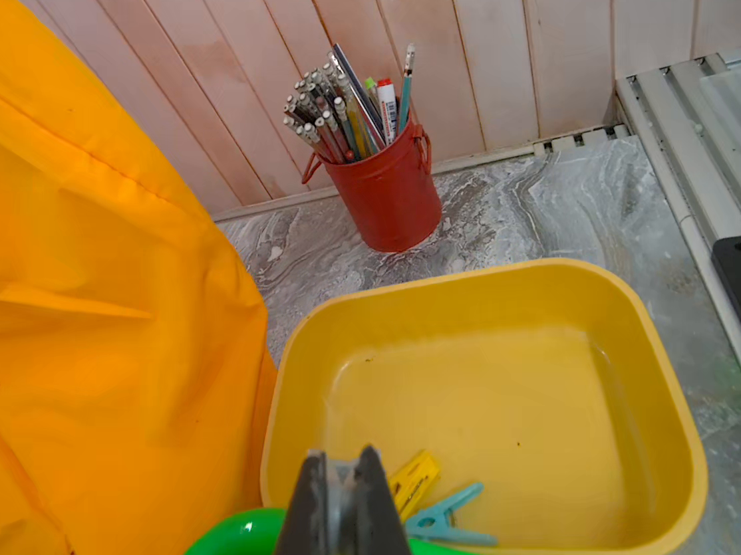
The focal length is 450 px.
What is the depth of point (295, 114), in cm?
35.7
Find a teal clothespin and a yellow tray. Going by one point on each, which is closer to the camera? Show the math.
Teal clothespin: pixel (445, 519), depth ≈ 28.0 cm
Yellow tray: pixel (473, 279), depth ≈ 32.6 cm
Compare the depths: 28.0 < 32.6
Closer to the camera: teal clothespin
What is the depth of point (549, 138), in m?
0.533
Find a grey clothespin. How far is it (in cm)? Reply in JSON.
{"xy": [340, 484], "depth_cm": 8.6}
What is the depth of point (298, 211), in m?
0.564
